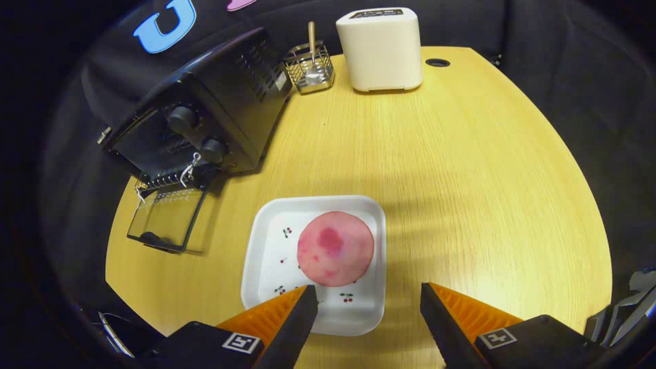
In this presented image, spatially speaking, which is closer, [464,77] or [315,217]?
[315,217]

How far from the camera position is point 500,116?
0.245 m

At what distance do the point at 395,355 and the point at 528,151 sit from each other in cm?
31.1

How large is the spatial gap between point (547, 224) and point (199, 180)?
44.5 centimetres

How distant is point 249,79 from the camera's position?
0.279 meters

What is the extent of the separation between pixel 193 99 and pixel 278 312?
9.45 inches

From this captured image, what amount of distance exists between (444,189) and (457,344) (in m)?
0.187

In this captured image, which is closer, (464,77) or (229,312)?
(229,312)

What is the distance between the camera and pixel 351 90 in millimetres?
382

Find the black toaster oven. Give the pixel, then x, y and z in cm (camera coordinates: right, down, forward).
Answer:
[207,114], at (-14.2, -9.1, 21.8)

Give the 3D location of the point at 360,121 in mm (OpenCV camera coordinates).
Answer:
(44, -107, 317)

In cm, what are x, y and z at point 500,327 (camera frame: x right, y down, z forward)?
(7.3, 7.4, 5.7)

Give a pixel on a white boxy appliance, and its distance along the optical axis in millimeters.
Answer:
[381,47], 267 millimeters

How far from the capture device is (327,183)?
0.269 meters

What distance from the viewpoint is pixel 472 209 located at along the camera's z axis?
189 mm

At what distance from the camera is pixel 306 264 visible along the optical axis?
0.218 m

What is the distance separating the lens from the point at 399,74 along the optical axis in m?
0.302

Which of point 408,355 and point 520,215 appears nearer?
point 408,355

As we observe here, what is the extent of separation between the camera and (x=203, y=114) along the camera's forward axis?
217 millimetres

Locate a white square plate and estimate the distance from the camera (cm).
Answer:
(364, 304), 17.6 cm

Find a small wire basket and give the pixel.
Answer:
(310, 69)

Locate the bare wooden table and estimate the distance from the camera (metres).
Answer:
[487, 183], 0.199 metres
